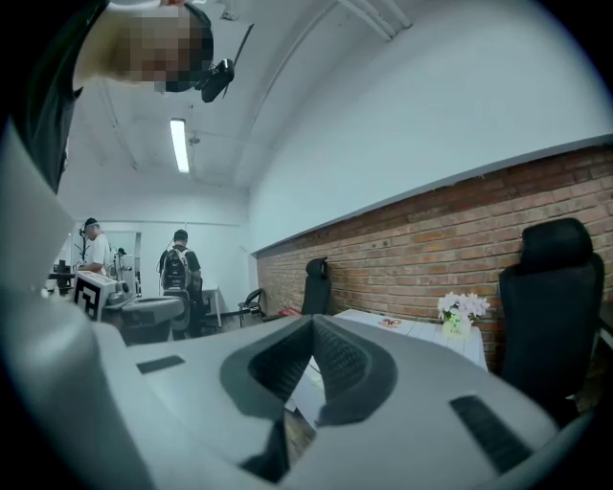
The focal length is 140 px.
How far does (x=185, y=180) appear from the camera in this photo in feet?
8.863

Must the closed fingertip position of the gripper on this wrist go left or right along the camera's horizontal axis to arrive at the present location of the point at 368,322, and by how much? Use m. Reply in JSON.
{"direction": "right", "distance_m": 0.331}

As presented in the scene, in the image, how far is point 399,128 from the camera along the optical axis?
1.954 ft

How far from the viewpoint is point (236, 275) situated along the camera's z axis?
10.170 feet

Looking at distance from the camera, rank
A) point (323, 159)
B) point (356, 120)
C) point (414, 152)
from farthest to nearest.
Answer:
1. point (323, 159)
2. point (356, 120)
3. point (414, 152)

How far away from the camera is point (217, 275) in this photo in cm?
289.0

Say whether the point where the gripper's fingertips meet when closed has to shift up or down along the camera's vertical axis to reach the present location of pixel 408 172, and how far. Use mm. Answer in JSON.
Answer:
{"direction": "up", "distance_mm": 407}

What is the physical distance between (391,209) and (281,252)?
1.651 metres

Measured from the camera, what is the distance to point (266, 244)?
2226 millimetres

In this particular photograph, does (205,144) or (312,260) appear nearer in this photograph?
(312,260)

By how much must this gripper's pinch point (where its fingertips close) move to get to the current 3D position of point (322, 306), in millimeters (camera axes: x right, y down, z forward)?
(82, 375, 818)

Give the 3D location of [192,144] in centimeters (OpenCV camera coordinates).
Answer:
(-208.0, -172.4, 178.5)

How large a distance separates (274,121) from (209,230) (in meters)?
2.658

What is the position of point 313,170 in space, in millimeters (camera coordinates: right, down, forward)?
(22, -668, 1236)

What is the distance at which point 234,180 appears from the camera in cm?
313.0

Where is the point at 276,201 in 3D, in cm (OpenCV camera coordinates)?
(-49.0, -59.2, 194.6)

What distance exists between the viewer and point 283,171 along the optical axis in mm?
1762

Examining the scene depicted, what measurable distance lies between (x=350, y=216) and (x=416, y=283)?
0.601 metres

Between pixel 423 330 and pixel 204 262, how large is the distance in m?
3.690

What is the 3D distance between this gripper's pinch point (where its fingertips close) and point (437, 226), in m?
0.839

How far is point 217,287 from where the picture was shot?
2.838 metres

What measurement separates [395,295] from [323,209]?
804mm

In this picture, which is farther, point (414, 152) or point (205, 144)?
point (205, 144)

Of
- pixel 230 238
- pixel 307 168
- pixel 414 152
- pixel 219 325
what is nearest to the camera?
pixel 414 152

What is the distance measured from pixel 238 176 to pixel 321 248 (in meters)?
2.914

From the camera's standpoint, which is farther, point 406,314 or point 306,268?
point 306,268

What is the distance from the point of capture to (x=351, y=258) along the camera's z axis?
1.080 meters
